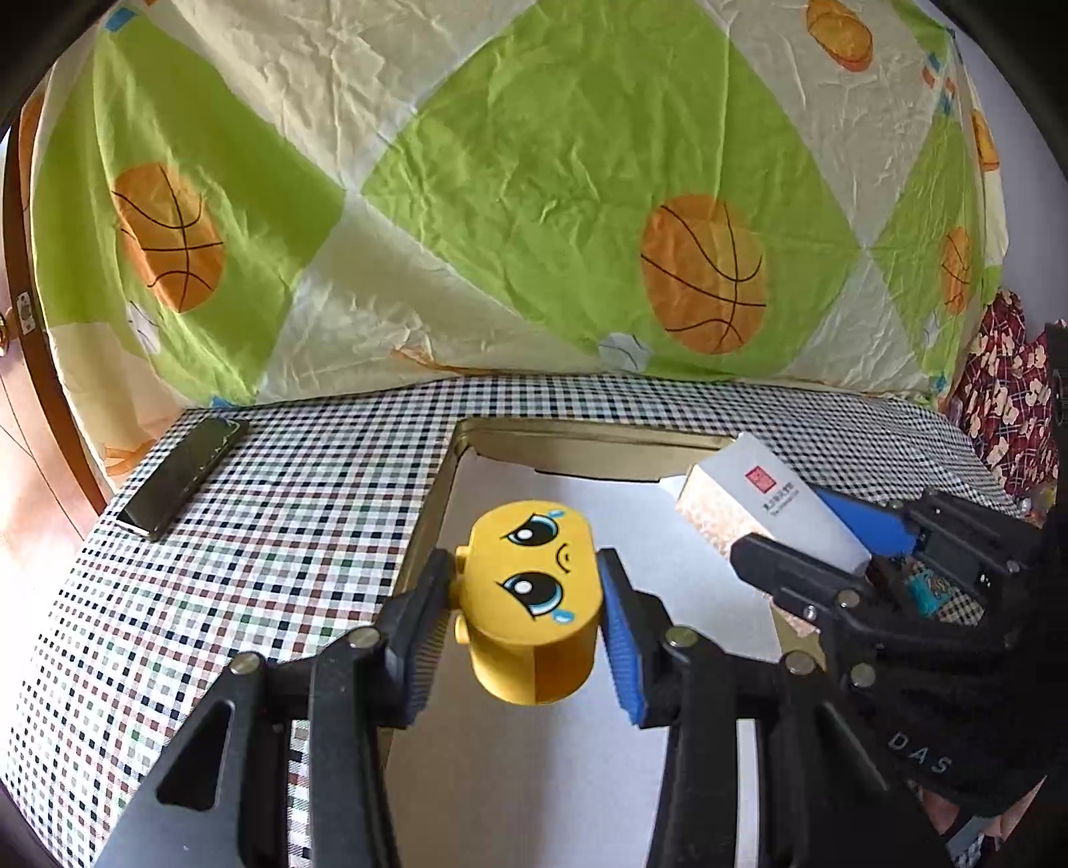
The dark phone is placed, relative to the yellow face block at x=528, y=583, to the left in this shot.
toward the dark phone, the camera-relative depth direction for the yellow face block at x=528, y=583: farther
